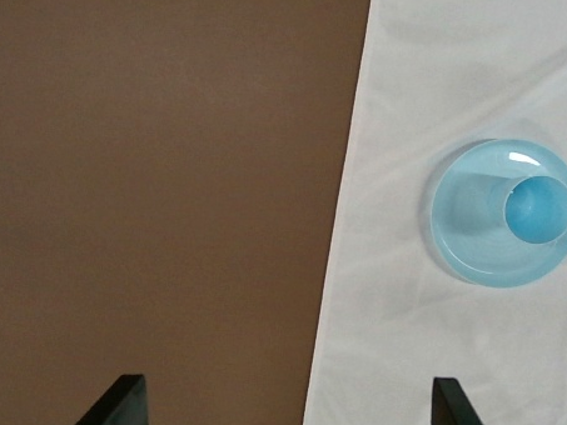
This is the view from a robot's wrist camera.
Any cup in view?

yep

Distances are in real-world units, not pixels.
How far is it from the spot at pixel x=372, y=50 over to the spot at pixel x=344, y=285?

11.5 inches

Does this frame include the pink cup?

nope

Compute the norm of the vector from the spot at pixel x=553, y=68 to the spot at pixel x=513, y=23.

2.8 inches

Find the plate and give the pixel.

x=472, y=246

